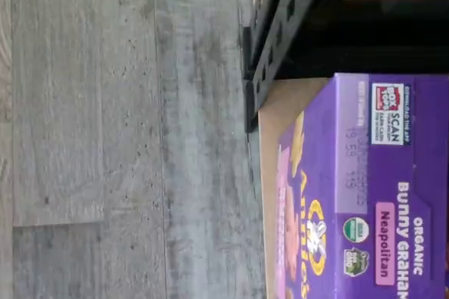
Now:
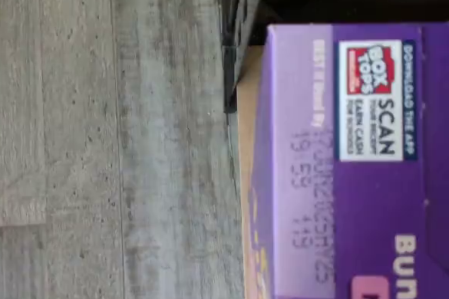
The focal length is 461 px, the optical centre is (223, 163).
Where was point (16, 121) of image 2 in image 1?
[80, 139]
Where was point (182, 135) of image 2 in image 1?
[211, 150]
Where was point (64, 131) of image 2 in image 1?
[118, 147]
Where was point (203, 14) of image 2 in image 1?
[228, 55]
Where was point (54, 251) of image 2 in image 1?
[110, 243]
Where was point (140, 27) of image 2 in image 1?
[178, 66]
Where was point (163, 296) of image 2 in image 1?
[196, 280]
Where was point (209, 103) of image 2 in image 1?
[233, 125]
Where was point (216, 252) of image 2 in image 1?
[239, 244]
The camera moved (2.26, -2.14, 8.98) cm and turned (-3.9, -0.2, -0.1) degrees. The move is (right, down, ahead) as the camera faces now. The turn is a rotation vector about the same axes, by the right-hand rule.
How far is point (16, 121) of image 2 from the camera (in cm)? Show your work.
In image 1: (80, 139)
Lens distortion: small
Corrected for the turn = (80, 139) rotated by (3.9, 0.2, 0.1) degrees = (81, 107)
Parallax in x = 81 - 16 = 65 px
Pixels from centre = 81 - 223 = -142 px
Depth = (focal length × move right - pixels from centre × move ahead) / parallax = (461 × 2.26 - (-142) × 8.98) / 65 = (1041.86 - (-1275.16)) / 65 = 2317.02 / 65 = 35.6 cm
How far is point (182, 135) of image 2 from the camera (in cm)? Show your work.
In image 1: (211, 150)
Lens distortion: small
Corrected for the turn = (211, 150) rotated by (3.9, 0.2, 0.1) degrees = (213, 118)
Parallax in x = 213 - 182 = 31 px
Pixels from centre = 213 - 223 = -10 px
Depth = (focal length × move right - pixels from centre × move ahead) / parallax = (461 × 2.26 - (-10) × 8.98) / 31 = (1041.86 - (-89.8)) / 31 = 1131.66 / 31 = 36.5 cm
